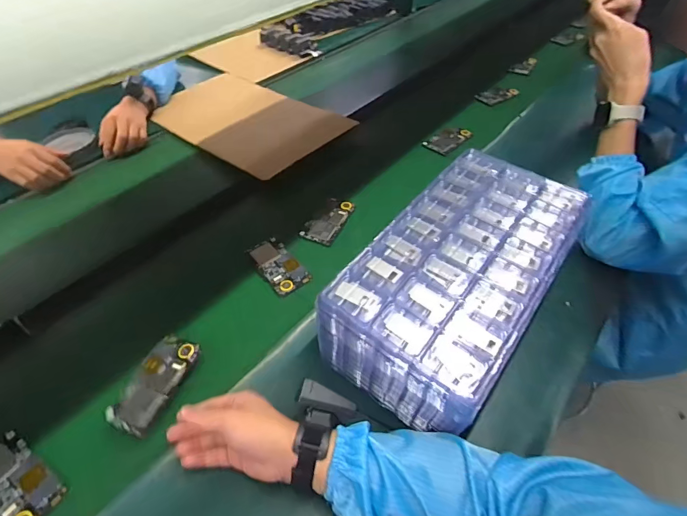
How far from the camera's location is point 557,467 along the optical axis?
37.6 centimetres

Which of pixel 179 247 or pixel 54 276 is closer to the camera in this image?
pixel 179 247

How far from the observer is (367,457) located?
401 millimetres

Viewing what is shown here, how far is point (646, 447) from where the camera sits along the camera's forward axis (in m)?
1.216

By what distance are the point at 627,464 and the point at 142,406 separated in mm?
1470

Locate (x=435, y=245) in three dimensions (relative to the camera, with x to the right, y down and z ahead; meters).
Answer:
(0.120, -0.017, 0.530)

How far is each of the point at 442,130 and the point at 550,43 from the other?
70.9 cm

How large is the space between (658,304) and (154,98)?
118.8 centimetres

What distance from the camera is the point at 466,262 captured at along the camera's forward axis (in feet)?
1.665

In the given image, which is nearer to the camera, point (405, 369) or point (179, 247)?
point (405, 369)

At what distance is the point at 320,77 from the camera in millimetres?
1435

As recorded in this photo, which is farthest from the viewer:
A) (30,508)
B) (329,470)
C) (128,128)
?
(128,128)

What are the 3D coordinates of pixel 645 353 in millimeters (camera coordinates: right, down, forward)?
(628, 199, 839)

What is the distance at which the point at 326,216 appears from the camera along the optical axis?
76.7cm

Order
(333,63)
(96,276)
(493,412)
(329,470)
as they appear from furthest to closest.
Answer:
1. (333,63)
2. (96,276)
3. (493,412)
4. (329,470)

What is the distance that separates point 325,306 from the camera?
465mm

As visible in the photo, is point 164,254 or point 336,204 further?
point 336,204

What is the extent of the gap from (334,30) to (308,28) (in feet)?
0.302

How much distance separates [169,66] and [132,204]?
48.2 centimetres

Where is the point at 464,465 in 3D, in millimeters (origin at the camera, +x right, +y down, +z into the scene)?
(117, 202, 392)

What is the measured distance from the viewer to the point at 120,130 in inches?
35.40

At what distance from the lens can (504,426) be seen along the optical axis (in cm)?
56.8

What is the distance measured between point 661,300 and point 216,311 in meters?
0.768
